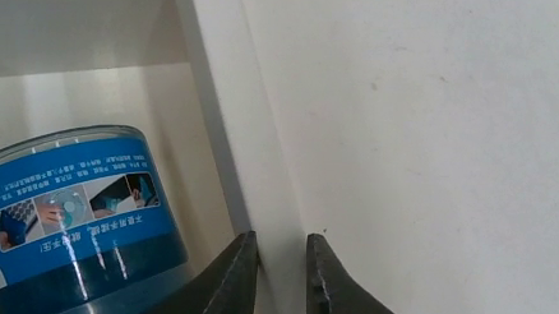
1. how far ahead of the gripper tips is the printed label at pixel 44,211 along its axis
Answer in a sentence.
For the fingertips to be even with the printed label at pixel 44,211, the arm must advance 1.0 cm.
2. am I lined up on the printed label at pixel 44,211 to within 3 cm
no
